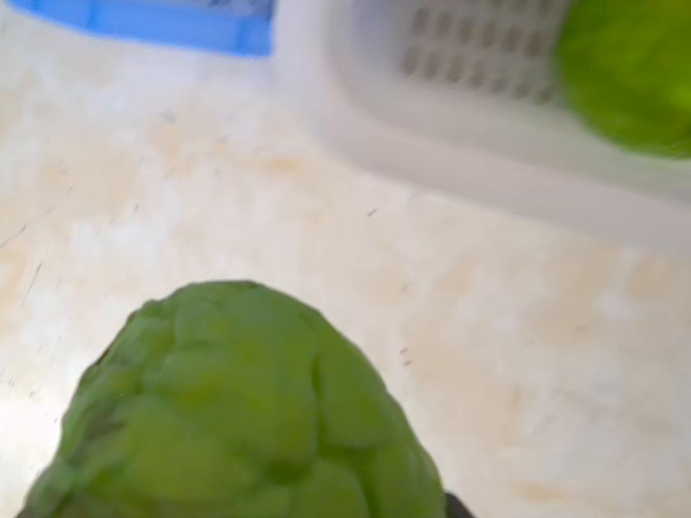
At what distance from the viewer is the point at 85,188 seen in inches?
9.93

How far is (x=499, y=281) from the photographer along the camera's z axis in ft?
0.89

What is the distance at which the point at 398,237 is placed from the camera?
10.50 inches

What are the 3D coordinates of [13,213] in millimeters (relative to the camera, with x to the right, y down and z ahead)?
(-167, -21, 251)

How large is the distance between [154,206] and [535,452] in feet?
0.67

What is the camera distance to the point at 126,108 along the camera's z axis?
0.25 meters

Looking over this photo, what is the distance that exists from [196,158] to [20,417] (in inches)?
6.10

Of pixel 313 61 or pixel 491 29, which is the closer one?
pixel 313 61

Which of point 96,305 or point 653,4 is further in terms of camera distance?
point 96,305

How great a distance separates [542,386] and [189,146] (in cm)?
19.1

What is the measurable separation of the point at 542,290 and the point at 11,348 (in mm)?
256

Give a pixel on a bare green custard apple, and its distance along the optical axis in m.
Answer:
(229, 510), 0.065 m

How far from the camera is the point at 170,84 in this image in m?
0.25

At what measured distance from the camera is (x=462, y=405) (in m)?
0.28

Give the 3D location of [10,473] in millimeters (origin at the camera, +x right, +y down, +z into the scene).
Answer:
(-174, 105, 265)

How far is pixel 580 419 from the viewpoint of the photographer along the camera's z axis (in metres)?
0.28

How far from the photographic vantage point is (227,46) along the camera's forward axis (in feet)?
0.64

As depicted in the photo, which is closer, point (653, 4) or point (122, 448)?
point (122, 448)
